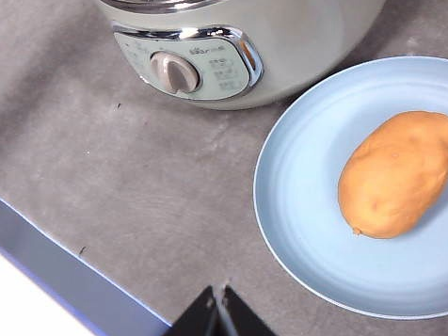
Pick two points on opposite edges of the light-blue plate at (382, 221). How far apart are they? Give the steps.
Physical size ≈ 19.8 cm
Endpoints: (382, 59), (382, 316)
Size in the image = 316 - 59 = 257 px
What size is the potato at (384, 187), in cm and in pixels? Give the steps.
Physical size ≈ 9.3 cm
Endpoints: (351, 226), (447, 115)
Size in the image = sqrt((447 - 351)^2 + (226 - 115)^2) = 147 px
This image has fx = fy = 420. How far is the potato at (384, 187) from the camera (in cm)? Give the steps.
Depth = focal length * physical size / size in the image = 420 * 9.3 / 147 = 26.6 cm
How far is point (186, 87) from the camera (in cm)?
33.1
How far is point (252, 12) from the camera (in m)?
0.278
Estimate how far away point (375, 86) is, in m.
0.344
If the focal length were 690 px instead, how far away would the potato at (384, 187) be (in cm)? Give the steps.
Depth = focal length * physical size / size in the image = 690 * 9.3 / 147 = 43.7 cm
